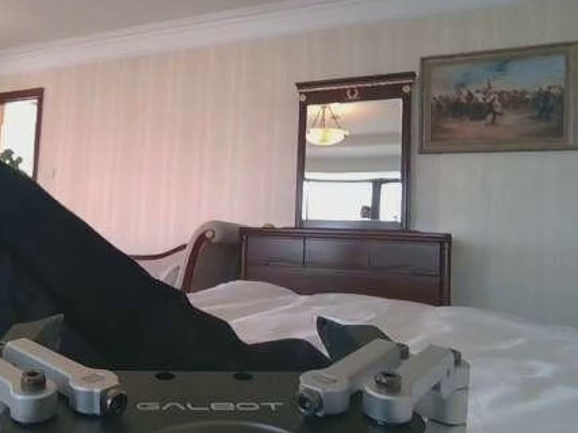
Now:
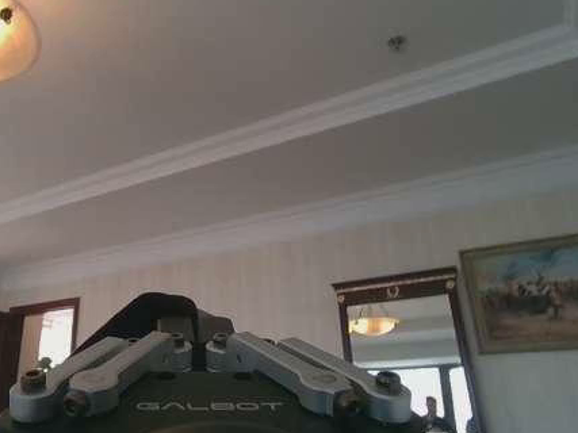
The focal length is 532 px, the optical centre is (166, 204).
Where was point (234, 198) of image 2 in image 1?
out of view
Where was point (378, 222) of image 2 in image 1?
[350, 25]
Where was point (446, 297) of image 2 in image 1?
[400, 100]
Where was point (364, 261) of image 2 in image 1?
[330, 63]
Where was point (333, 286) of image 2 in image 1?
[297, 85]
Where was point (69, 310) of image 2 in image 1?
[33, 101]
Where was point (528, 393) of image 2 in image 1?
[452, 186]
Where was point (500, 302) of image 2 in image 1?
[447, 107]
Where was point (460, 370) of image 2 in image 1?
[399, 166]
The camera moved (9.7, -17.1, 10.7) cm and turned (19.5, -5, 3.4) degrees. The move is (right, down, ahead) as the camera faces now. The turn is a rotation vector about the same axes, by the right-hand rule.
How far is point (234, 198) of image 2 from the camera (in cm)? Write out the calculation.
Match in image 1: out of view, so can't triangulate
Depth by eye ≈ 360.0 cm
